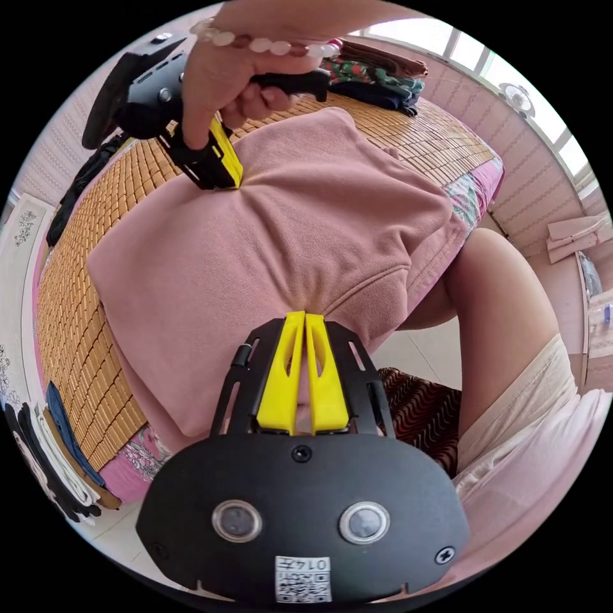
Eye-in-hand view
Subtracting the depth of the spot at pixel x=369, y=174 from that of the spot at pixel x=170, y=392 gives -1.2 in.
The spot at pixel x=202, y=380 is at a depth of 5.3 in.
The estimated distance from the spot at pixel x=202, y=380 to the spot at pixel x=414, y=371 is 32.1 in.
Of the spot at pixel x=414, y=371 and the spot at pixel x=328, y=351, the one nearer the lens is the spot at pixel x=328, y=351.
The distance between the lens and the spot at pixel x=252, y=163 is 6.2 in.
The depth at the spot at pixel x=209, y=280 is 5.5 in.
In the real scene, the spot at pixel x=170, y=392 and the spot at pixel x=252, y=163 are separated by 10.0 in, point to point.
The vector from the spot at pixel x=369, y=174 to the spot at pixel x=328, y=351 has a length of 7.7 in.
